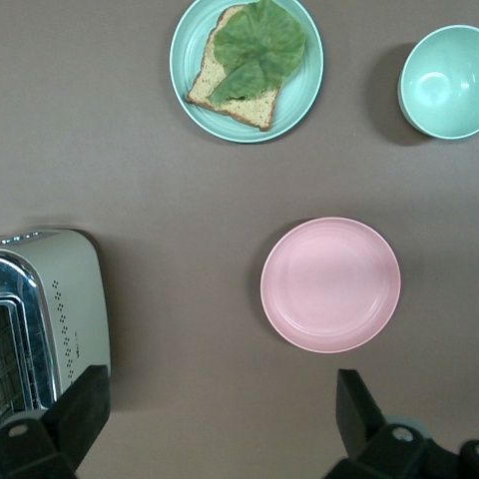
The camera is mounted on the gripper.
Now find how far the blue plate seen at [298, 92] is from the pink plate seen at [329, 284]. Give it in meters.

About 0.273 m

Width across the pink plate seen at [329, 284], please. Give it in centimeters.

About 20.0 cm

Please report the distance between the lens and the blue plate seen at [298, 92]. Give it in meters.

About 0.514 m

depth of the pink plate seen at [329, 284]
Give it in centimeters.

About 56.8 cm

